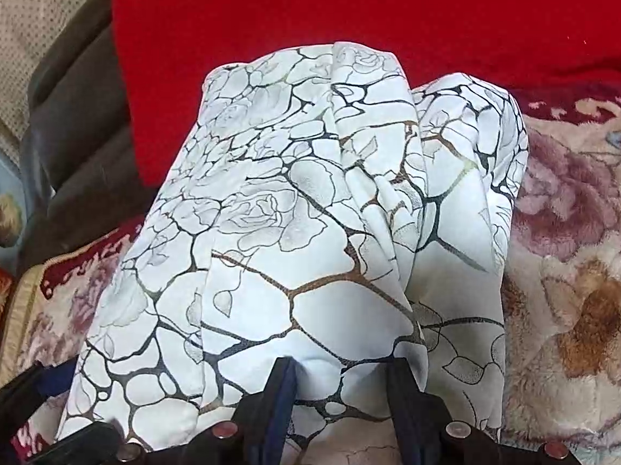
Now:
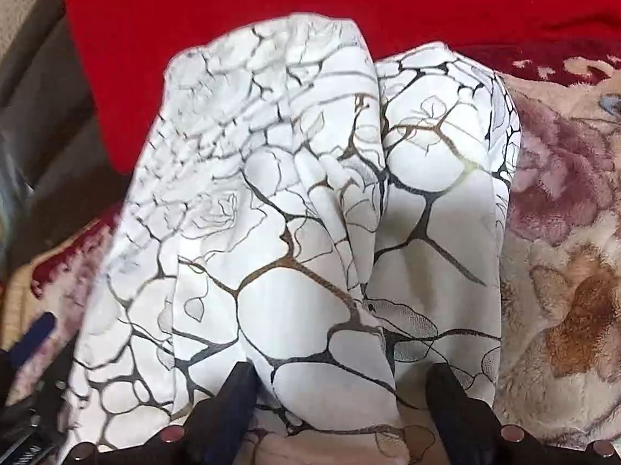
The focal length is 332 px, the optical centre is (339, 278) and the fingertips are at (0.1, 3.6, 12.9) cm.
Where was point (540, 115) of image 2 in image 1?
[551, 149]
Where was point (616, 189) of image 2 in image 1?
out of view
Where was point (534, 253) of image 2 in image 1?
[545, 266]
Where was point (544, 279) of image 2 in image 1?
[554, 288]
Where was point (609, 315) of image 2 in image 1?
[617, 323]
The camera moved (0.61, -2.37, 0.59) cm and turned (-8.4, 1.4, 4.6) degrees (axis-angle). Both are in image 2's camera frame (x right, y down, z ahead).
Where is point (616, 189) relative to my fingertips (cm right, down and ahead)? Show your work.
Same point in image 1: out of view, so can't triangulate
Depth by eye ~ 13.5 cm
Right of the camera ~ 15.9 cm
Down from the camera ~ -5.2 cm
Offset = (right, down, depth) - fingertips = (15.9, -5.2, 13.5) - (0.1, 3.6, 12.9) = (15.8, -8.8, 0.6) cm
Between the fingers? no
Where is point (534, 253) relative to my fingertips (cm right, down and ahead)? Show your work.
Same point in image 1: (545, 266)
Lens distortion: significant, but it mostly cancels in the depth
Corrected for the turn = (545, 266) rotated by (8.4, -1.4, -4.6) degrees = (534, 201)
Shift in y = 201 - 253 = -52 px
Pixels from centre = 201 - 278 = -77 px
Depth = (focal length * move down - pixels from centre * move ahead) / shift = (332 * (-2.37) - (-77) * 0.59) / (-52) = (-786.84 - (-45.43)) / (-52) = -741.41 / (-52) = 14.3 cm
Right of the camera ~ 9.6 cm
Down from the camera ~ -1.2 cm
Offset = (right, down, depth) - fingertips = (9.6, -1.2, 14.3) - (0.1, 3.6, 12.9) = (9.5, -4.8, 1.4) cm
Between the fingers? no
